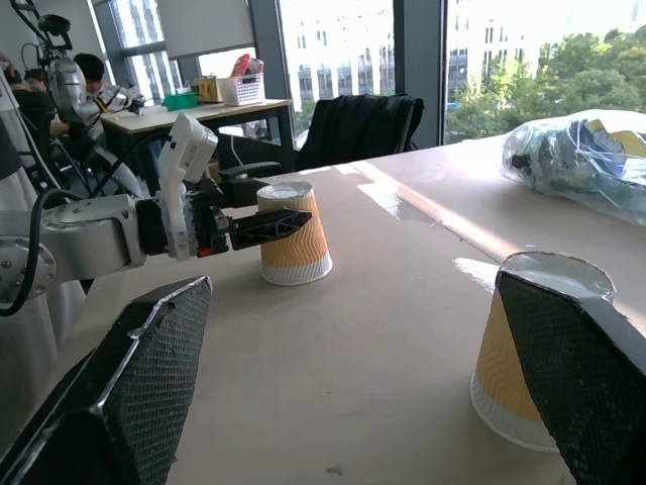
### From where the camera is, is the surface at x=548, y=370 the more distant one compared to the surface at x=402, y=167? Reply YES or NO.
NO

### Estimate how far from the lens the surface at x=169, y=455 is.
2.9 inches

### whether the surface at x=421, y=199 is farther from the viewer than the surface at x=231, y=317
Reply YES or NO.
YES

### the depth at the surface at x=461, y=169?
24.9 inches

### how far away is the surface at x=437, y=220 from the camera in this shot
18.3 inches

